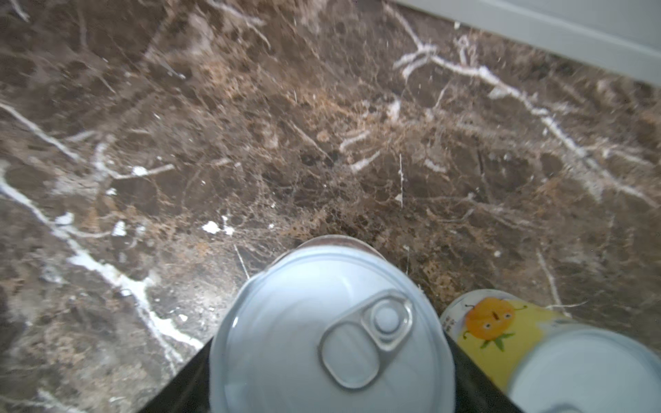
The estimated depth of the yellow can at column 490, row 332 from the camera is 114 millimeters.
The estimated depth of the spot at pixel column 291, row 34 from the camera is 169 millimeters.
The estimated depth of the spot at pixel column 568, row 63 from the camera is 166 millimeters.
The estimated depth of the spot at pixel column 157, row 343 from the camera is 151 millimeters.
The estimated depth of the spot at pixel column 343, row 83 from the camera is 166 millimeters.
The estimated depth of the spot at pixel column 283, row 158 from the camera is 161 millimeters.
